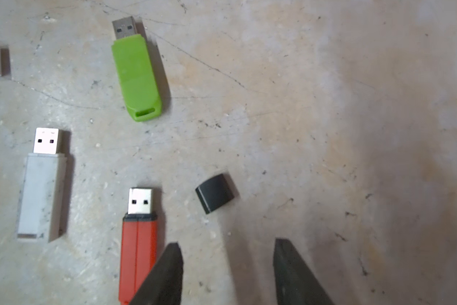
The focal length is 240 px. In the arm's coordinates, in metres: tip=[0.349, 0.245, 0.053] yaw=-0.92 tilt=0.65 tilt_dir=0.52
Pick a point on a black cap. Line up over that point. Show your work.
Black cap: at (215, 192)
Spot straight below the gripper: (220, 236)
Offset right in the image ≈ -0.002 m
Offset up in the image ≈ 0.022 m
Image right, in the arm's axes = (cos(yaw), sin(yaw)) = (cos(-0.92), sin(-0.92)) = (0.606, -0.796)
Image up, in the arm's axes = (-sin(yaw), cos(yaw)) = (0.796, 0.606)
Move = offset right · image right + offset up · image up = -0.002 · (0.606, -0.796) + 0.022 · (0.796, 0.606) = (0.016, 0.015) m
Goal = tip + move = (0.349, 0.245) + (0.016, 0.015) = (0.365, 0.260) m
Distance to move = √(0.016² + 0.015²) = 0.022 m
Already lined up (within 0.02 m)? 0.022 ≥ 0.02, so no
